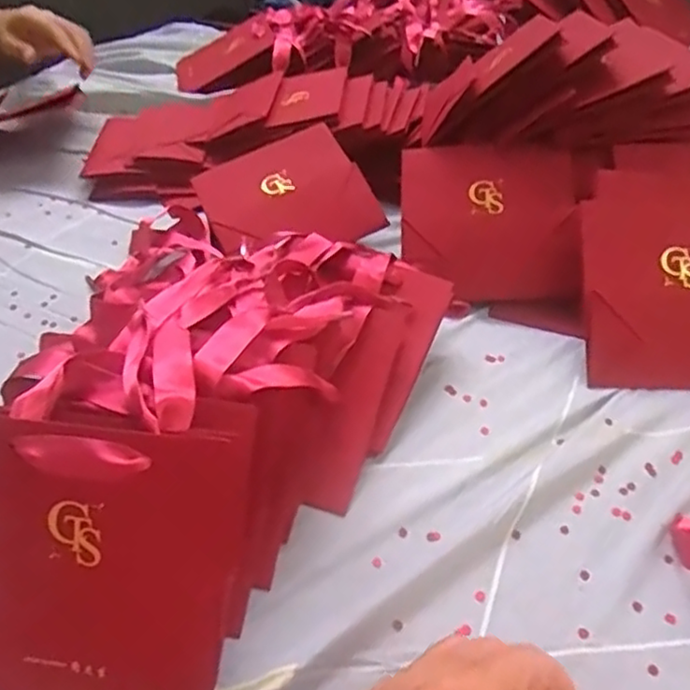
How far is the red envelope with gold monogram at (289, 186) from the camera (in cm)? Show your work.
Opposite edges: (215, 234), (362, 172)
Physical span ≈ 14.4 cm
Span in the image = √((362 - 215)² + (234 - 172)²) = 160 px
Focal length ≈ 670 px
Distance from the camera = focal length × physical span / span in the image = 670 × 14.4 / 160 = 60.3 cm
